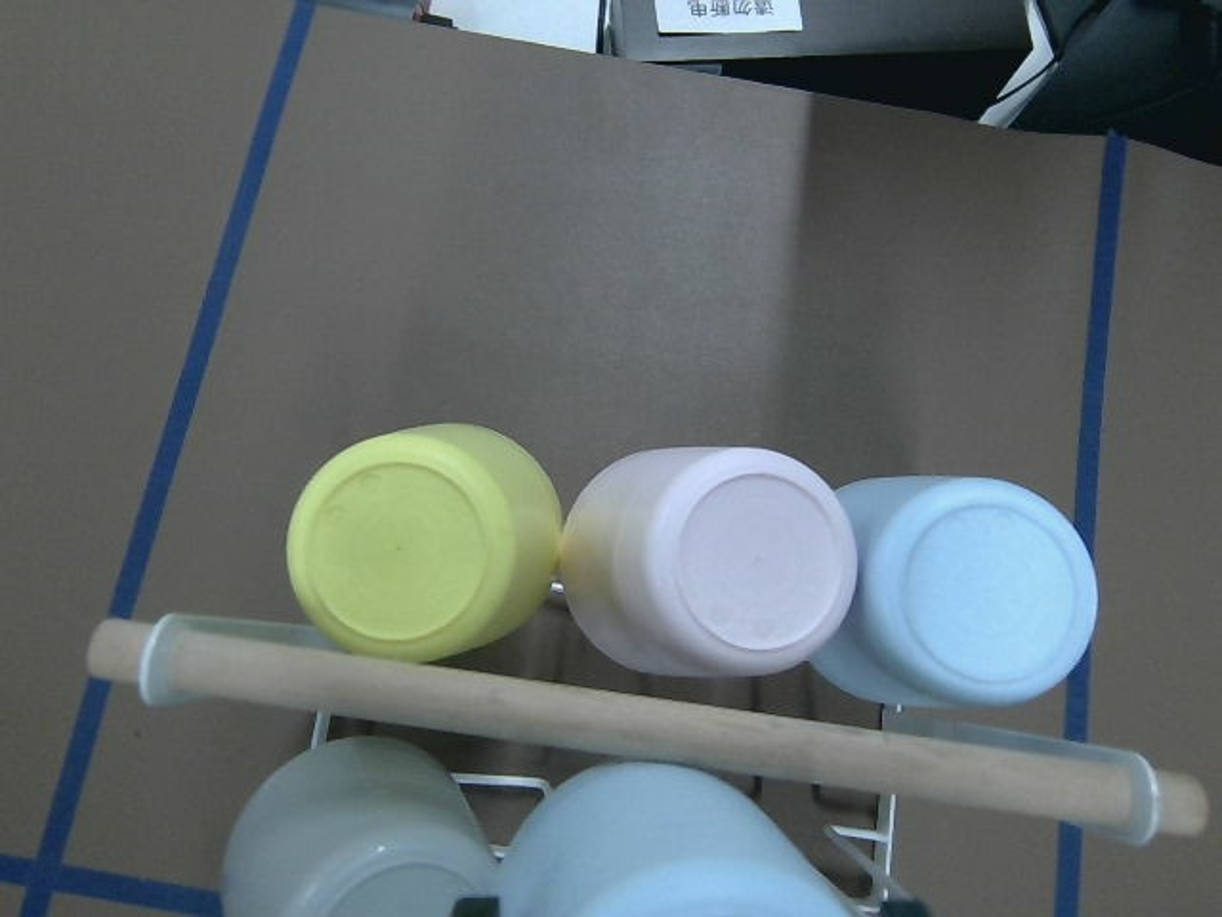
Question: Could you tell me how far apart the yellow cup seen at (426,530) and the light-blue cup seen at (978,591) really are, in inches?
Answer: Roughly 5.5in in a straight line.

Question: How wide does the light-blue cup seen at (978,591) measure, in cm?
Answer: Something like 6.0cm.

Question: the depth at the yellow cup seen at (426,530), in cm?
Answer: Somewhere near 21.9cm.

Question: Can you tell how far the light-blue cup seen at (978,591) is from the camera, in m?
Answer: It's roughly 0.222m from the lens.

